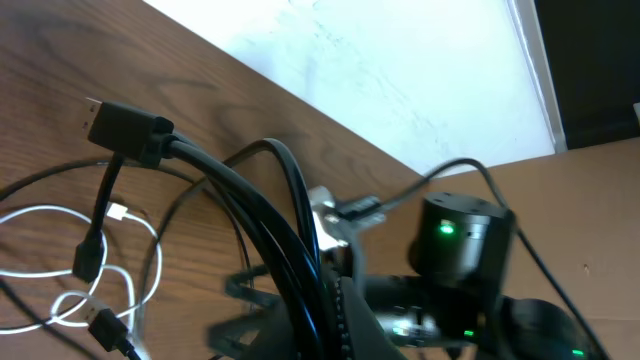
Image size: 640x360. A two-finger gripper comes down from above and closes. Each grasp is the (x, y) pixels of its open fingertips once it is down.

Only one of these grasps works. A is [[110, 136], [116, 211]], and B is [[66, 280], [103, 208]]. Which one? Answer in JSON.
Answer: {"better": "A", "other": "finger_hits_object"}

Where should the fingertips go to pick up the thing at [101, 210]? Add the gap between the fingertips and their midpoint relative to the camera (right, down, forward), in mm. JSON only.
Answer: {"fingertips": [[41, 263], [122, 223]], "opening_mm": 71, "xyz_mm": [-223, 58, 302]}

